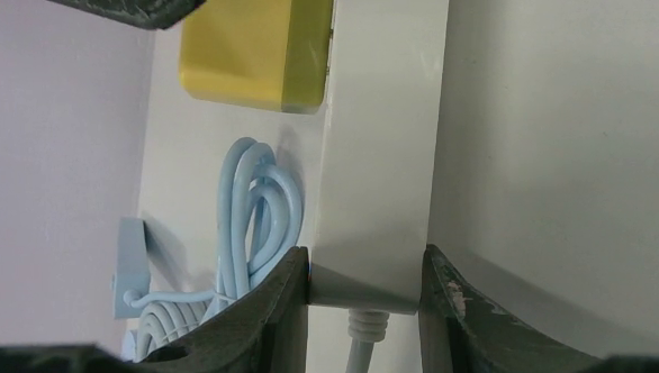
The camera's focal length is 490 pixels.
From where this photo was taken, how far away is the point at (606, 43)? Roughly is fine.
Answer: 12 centimetres
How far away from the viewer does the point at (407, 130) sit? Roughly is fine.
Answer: 13 centimetres
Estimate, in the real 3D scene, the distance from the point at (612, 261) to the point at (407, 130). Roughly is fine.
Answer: 6 centimetres
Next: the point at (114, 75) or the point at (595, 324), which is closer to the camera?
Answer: the point at (595, 324)
